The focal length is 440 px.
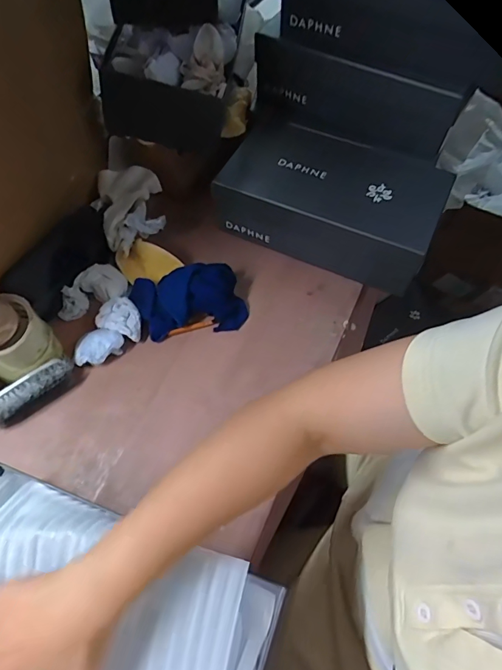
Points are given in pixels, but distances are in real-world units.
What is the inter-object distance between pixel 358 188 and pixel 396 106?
11.5 centimetres

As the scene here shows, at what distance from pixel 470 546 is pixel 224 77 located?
55.4cm

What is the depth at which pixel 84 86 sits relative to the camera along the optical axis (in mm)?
563

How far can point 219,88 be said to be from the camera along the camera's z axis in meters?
0.549

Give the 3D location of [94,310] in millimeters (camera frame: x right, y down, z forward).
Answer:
(-222, -35, 621)

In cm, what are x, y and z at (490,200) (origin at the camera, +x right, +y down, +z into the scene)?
(69.8, -39.3, 127.9)

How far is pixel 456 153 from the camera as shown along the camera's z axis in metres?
1.068

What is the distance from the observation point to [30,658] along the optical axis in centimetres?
29.9

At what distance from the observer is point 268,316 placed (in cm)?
60.9

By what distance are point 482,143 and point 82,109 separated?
0.851 m

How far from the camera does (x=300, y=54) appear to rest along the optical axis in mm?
614

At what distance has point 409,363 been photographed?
0.926 feet

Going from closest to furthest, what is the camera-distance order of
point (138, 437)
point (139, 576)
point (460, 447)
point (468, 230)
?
1. point (460, 447)
2. point (139, 576)
3. point (138, 437)
4. point (468, 230)

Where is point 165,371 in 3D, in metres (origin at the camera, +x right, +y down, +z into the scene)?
(-0.108, 0.046, 0.554)

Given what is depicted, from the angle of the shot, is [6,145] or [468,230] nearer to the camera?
[6,145]

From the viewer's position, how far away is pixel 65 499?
0.419m

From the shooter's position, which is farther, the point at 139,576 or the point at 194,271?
the point at 194,271

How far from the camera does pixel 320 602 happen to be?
20.70 inches

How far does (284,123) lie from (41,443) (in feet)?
1.869

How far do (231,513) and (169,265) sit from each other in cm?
37.8

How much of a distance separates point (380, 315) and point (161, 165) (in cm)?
85.4

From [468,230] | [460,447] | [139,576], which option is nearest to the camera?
[460,447]
